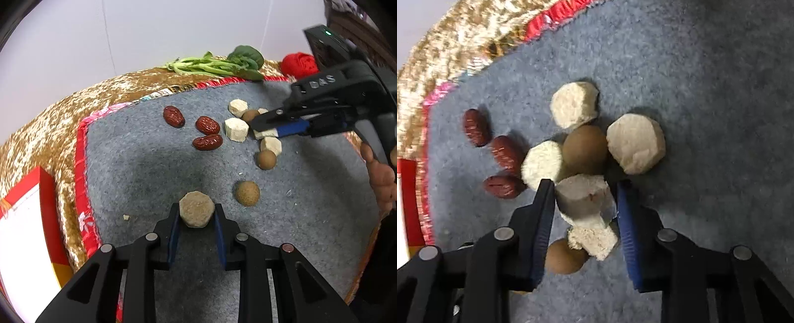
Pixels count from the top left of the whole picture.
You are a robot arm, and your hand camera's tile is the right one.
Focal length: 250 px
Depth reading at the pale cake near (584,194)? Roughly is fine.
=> 4 inches, roughly.
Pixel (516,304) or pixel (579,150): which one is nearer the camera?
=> Pixel (579,150), it seems.
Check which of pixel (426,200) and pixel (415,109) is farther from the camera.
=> Pixel (415,109) is more distant.
